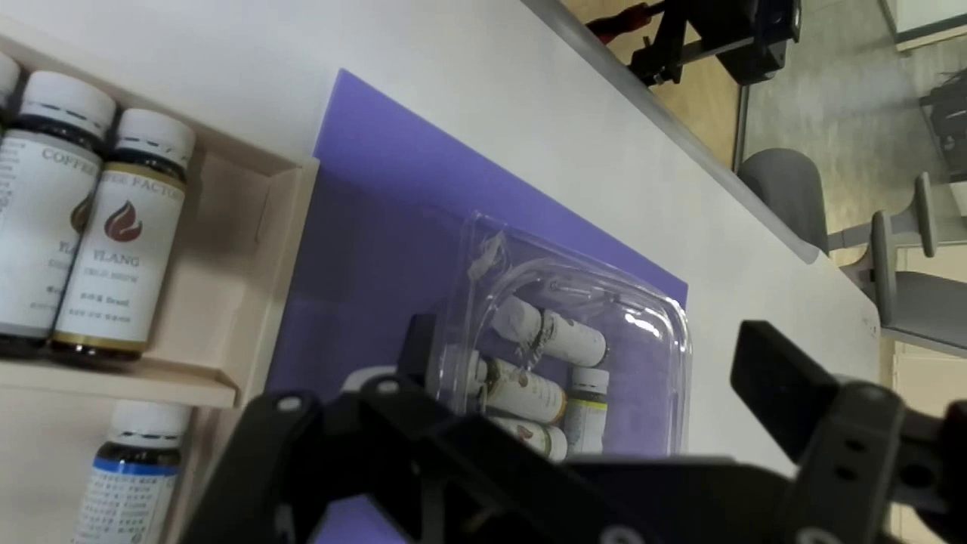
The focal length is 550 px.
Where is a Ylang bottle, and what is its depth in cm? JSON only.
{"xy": [125, 256], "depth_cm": 16.7}
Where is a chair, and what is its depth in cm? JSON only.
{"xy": [801, 197], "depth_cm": 155.0}
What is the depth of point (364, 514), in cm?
24.5
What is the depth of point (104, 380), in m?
0.16
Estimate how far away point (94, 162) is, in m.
0.17
